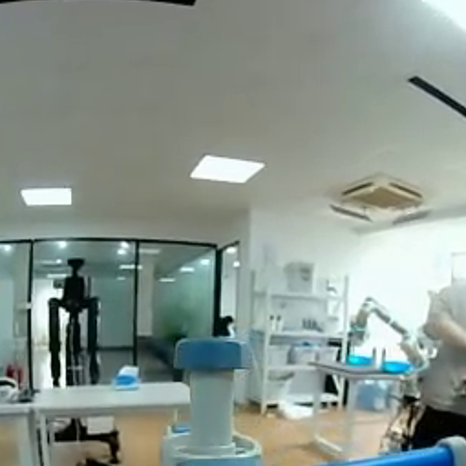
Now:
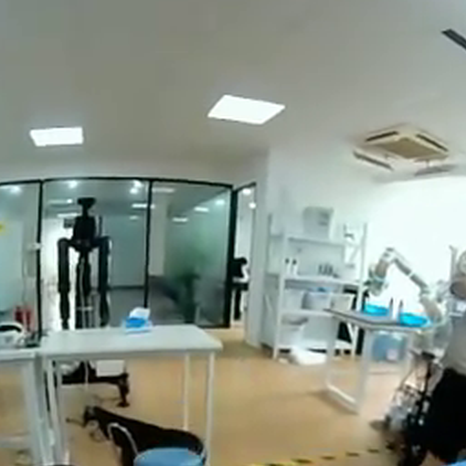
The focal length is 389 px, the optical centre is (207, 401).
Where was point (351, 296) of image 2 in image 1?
[336, 349]
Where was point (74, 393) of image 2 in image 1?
[66, 450]
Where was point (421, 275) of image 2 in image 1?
[400, 321]
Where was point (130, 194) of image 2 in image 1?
[118, 255]
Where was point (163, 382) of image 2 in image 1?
[153, 439]
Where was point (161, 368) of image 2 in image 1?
[151, 425]
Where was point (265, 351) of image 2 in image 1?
[253, 407]
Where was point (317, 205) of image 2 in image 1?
[298, 261]
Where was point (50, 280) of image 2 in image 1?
[41, 340]
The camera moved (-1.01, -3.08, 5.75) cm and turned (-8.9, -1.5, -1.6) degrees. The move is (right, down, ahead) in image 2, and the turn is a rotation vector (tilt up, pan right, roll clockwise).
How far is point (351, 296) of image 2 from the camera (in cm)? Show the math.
Match in image 1: (336, 349)
Lens distortion: too large to triangulate
Depth by eye ≈ 460.6 cm
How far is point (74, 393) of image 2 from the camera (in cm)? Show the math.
Match in image 1: (66, 450)
Lens distortion: too large to triangulate
Depth by eye ≈ 312.4 cm
